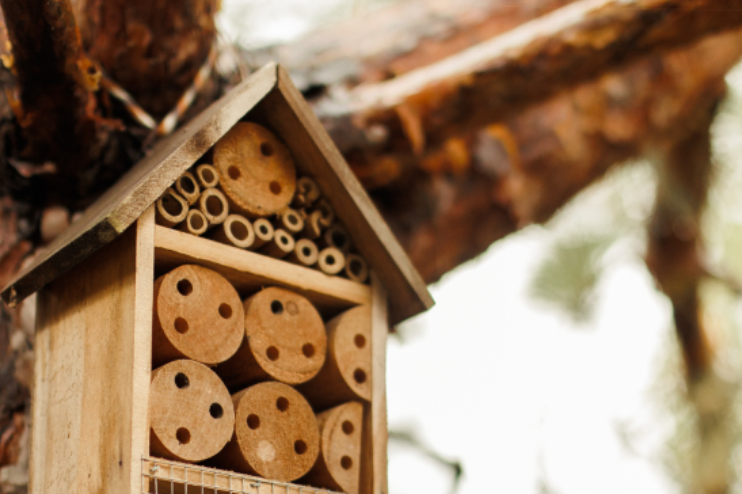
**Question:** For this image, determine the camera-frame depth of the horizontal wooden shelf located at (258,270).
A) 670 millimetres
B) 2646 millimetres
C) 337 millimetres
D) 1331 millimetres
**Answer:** A)

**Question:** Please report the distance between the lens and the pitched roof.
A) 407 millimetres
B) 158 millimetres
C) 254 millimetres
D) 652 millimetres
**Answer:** D)

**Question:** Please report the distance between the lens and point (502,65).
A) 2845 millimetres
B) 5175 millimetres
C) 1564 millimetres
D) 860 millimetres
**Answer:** D)

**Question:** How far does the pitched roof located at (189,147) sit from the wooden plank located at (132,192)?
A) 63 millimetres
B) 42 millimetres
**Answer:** B)

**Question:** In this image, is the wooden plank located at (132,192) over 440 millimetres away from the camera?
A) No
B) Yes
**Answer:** B)

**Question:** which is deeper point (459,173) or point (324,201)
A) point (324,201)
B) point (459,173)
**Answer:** B)

